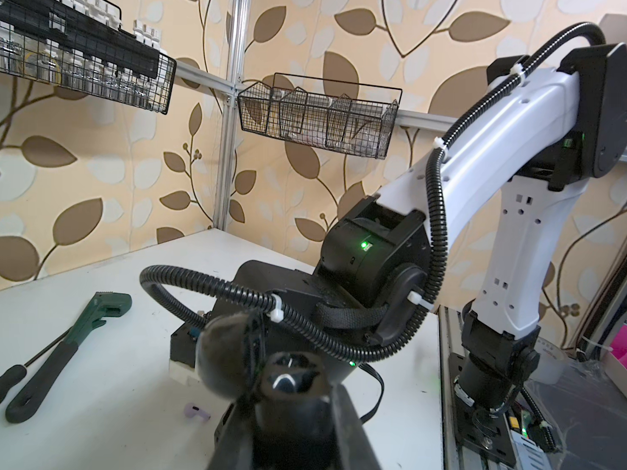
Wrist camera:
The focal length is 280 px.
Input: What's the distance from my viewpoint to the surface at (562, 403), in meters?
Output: Around 0.51 meters.
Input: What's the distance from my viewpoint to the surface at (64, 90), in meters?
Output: Around 0.48 meters.
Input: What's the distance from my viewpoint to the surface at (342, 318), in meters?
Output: Around 0.18 meters.
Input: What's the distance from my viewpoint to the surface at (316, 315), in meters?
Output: Around 0.18 meters.
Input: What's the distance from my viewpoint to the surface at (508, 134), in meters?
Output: Around 0.24 meters.
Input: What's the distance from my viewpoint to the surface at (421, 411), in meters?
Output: Around 0.43 meters.
